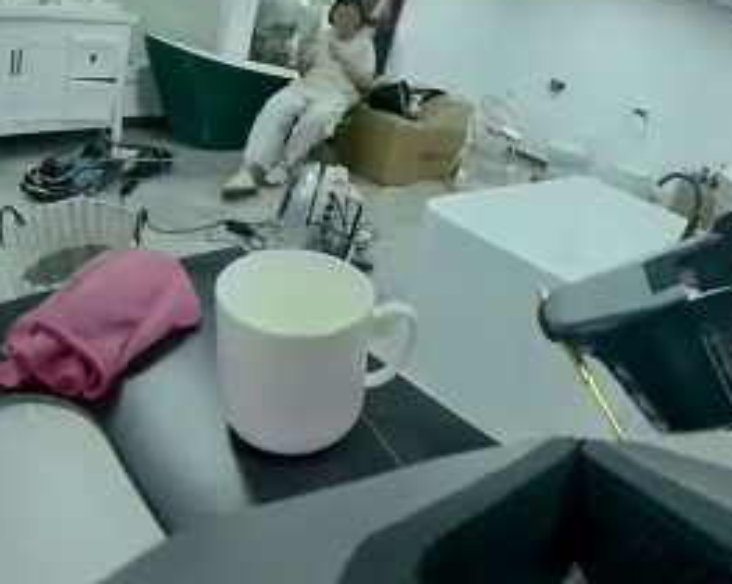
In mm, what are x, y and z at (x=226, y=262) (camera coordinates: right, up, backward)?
(-133, 26, -435)

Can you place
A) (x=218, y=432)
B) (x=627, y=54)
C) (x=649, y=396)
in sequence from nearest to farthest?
(x=649, y=396) → (x=218, y=432) → (x=627, y=54)

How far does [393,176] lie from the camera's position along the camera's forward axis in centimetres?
292.8

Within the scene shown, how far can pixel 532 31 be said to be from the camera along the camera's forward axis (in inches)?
161.37

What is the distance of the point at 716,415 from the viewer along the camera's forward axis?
17.2 centimetres

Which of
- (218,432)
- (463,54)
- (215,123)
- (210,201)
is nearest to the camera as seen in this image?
(218,432)

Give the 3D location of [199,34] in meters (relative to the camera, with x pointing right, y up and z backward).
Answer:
(-1.396, 1.819, -3.064)

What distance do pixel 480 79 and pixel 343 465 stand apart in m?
5.49

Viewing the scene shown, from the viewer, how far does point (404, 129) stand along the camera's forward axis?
9.029 feet

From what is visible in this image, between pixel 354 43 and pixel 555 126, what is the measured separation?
278.7 centimetres

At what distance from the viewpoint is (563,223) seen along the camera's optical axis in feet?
6.31

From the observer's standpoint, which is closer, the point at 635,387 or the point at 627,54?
the point at 635,387

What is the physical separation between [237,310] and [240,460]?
0.309 feet

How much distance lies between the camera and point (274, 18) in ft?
10.76

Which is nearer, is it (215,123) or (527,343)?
(527,343)

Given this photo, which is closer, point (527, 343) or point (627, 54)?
point (527, 343)

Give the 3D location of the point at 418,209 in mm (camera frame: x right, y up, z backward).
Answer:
(315, 519, -2709)

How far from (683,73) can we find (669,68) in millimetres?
165

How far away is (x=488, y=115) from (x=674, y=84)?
2029mm

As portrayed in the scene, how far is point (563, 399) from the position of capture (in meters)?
1.04

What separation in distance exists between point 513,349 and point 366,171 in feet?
7.13

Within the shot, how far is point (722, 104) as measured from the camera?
2811 millimetres

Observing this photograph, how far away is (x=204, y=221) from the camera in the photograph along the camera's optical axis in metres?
2.12
